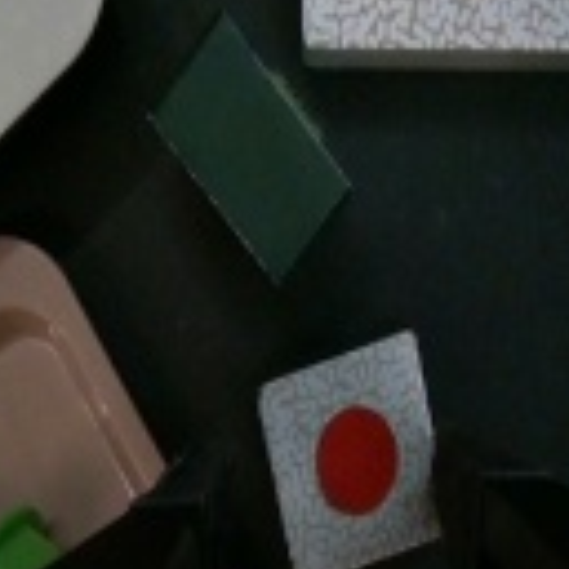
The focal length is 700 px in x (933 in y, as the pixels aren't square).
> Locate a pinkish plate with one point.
[42, 442]
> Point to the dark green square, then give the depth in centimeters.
[255, 144], 13 centimeters
